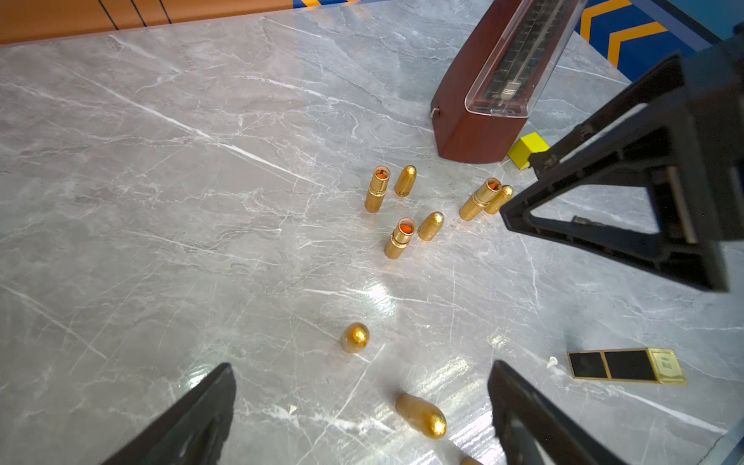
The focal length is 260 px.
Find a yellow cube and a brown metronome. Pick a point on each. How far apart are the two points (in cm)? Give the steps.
Yellow cube: pixel (531, 144), depth ≈ 33.6 cm
Brown metronome: pixel (502, 66), depth ≈ 26.5 cm
Gap across the image ≈ 9.1 cm
Depth gap = 33.6 - 26.5 = 7.1 cm
Distance = √(gap across the image² + depth gap²) = √(9.1² + 7.1²) = 11.5 cm
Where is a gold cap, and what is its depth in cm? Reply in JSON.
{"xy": [432, 223], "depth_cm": 26.9}
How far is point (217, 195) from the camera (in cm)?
28.3
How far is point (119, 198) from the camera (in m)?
0.27
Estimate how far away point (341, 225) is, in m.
0.29
